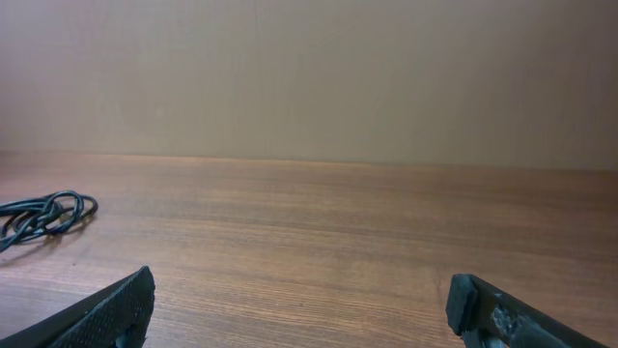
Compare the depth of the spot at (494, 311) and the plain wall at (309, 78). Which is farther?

plain wall at (309, 78)

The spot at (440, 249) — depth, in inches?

15.3

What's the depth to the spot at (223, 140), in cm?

67.9

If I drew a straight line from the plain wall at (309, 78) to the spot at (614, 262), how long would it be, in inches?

19.8

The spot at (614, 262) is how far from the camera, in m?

0.358

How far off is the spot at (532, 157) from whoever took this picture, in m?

0.578

